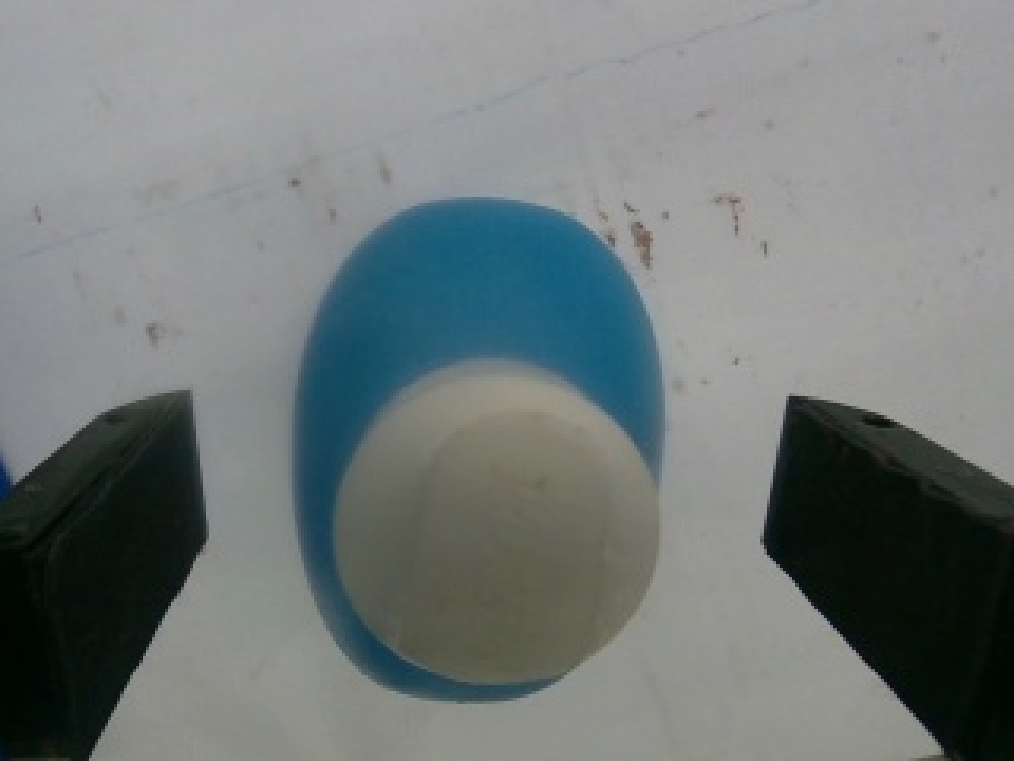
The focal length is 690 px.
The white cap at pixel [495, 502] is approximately 0.031 metres in width.
